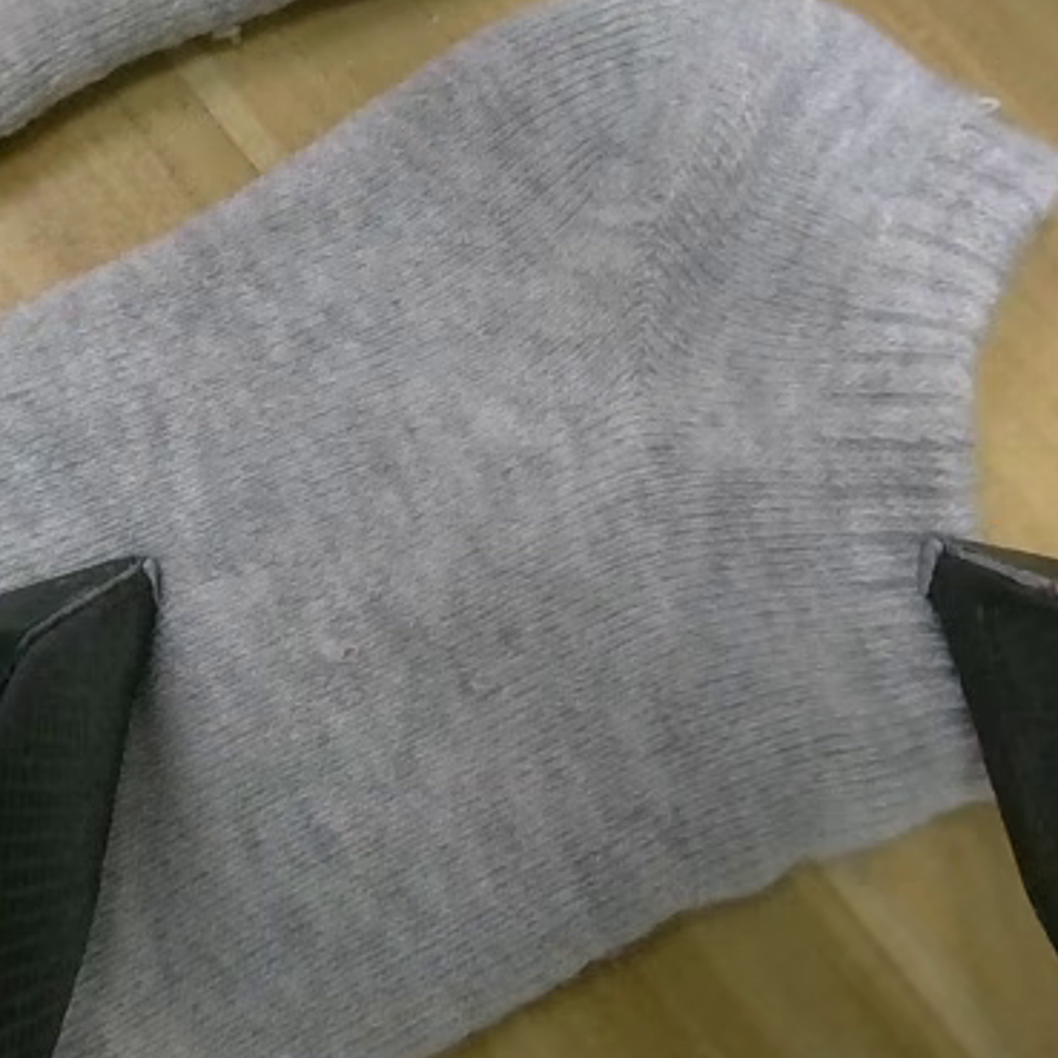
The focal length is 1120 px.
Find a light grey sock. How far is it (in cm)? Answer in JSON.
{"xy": [529, 437], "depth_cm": 10.3}
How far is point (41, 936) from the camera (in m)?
0.07
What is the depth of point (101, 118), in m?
0.12
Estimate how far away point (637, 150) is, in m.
0.11
